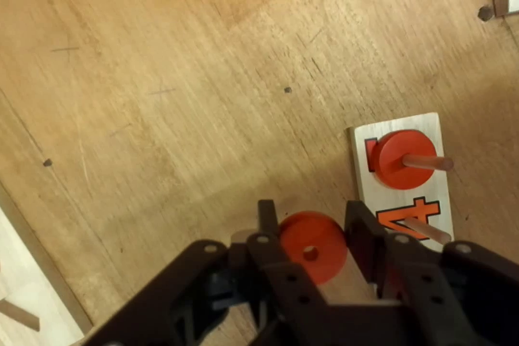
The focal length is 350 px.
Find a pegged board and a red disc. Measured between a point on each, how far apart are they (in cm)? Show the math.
Pegged board: pixel (420, 202), depth ~ 23.6 cm
Red disc: pixel (403, 142), depth ~ 21.5 cm
Offset across the image ~ 4.4 cm
Depth offset = 23.6 - 21.5 = 2.1 cm
Straight-line distance = sqrt(offset across the image**2 + depth offset**2) = sqrt(4.4**2 + 2.1**2) = 4.9 cm
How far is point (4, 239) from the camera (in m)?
0.234
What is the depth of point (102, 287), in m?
0.249
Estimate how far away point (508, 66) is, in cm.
22.8
